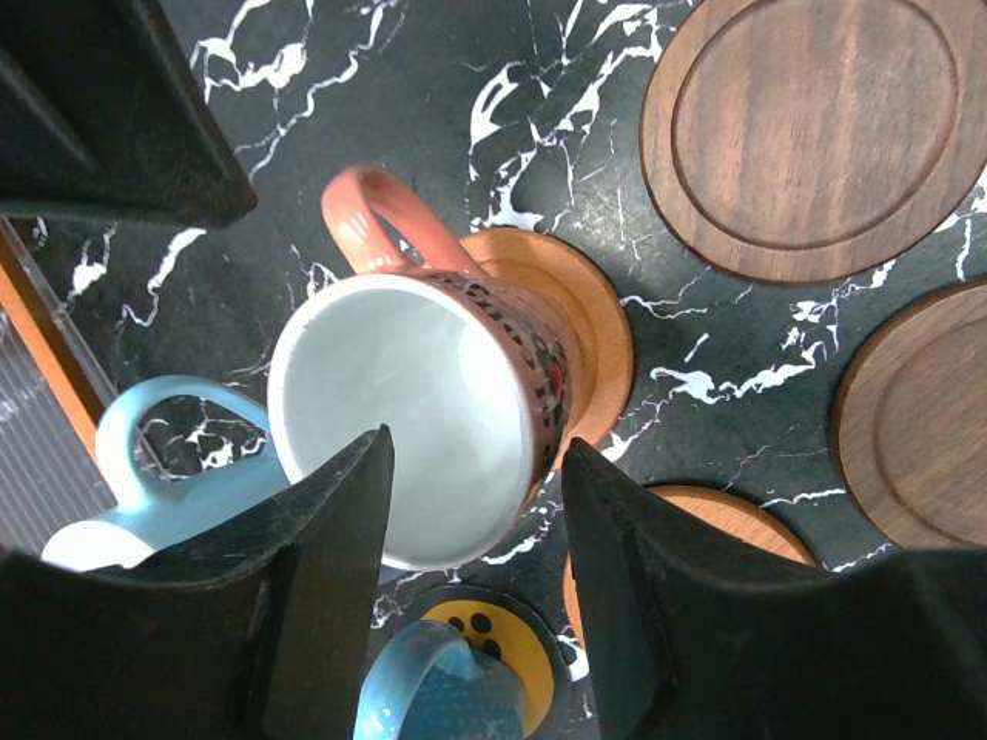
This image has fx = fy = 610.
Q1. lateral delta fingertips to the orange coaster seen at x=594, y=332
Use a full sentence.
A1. Compared with the fingertips, the orange coaster seen at x=594, y=332 sits off to the side by 3.9 cm right.

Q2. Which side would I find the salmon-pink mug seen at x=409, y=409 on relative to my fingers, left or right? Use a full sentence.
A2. From the hand's current position, the salmon-pink mug seen at x=409, y=409 is to the left.

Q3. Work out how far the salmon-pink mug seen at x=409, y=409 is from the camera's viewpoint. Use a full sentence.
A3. The depth of the salmon-pink mug seen at x=409, y=409 is 17.0 cm.

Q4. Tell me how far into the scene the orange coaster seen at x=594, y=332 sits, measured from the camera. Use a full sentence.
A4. Along the camera's viewing axis, the orange coaster seen at x=594, y=332 is 20.2 cm out.

